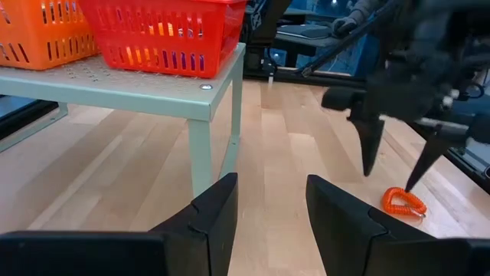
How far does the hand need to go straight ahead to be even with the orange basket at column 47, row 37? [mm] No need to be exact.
95
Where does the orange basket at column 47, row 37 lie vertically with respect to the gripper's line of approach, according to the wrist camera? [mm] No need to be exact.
up: 65
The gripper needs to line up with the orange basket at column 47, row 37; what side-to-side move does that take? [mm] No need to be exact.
left: 155
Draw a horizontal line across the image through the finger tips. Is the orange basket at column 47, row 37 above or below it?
above
